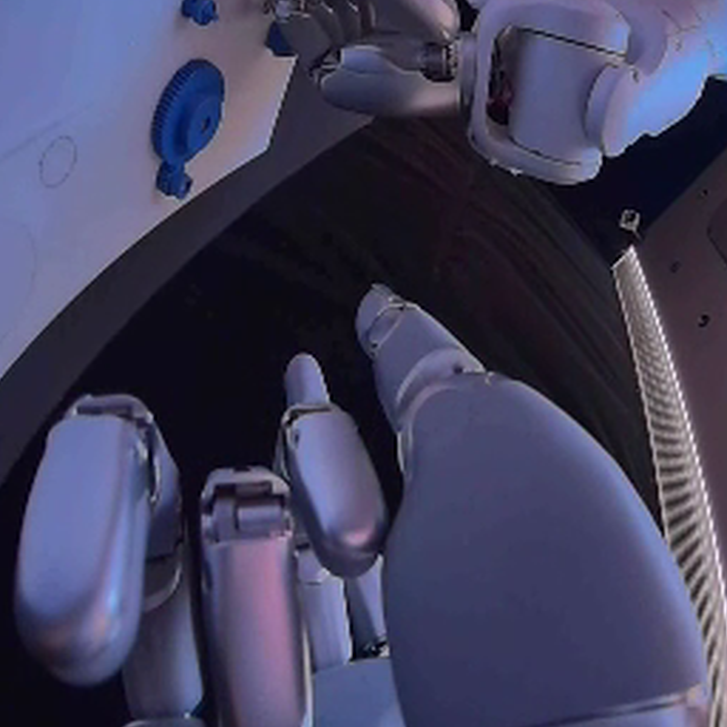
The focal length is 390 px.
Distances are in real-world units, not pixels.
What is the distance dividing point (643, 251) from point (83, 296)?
3276mm

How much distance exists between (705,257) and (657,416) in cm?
100.0

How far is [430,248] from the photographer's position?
1.28 metres

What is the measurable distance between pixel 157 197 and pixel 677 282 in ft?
9.02

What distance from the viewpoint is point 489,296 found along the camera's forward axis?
1333 millimetres

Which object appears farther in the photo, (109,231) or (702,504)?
(702,504)

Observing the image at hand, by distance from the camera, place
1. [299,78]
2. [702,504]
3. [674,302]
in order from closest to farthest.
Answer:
[299,78] → [702,504] → [674,302]

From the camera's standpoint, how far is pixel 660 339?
1863mm

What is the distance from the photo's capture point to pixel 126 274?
0.28 m

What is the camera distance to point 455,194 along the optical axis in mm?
1631

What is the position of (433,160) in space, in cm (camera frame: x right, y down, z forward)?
(30.6, -76.6, 169.5)

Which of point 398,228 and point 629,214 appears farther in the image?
point 629,214

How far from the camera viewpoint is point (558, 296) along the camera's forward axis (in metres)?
1.70

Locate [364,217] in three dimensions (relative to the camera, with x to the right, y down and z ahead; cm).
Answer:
(0.0, -36.7, 117.9)

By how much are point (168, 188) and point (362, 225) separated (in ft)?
3.07

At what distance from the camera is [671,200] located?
2304 millimetres

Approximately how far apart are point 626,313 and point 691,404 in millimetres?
958

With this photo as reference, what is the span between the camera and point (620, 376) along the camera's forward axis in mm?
1704

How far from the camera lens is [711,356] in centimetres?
144.5

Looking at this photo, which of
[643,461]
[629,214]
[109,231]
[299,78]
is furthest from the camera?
[629,214]

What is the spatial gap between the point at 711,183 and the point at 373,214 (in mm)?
2699

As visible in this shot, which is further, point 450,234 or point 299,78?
point 450,234

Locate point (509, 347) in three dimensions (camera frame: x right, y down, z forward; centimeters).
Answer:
(49.5, -5.1, 124.1)
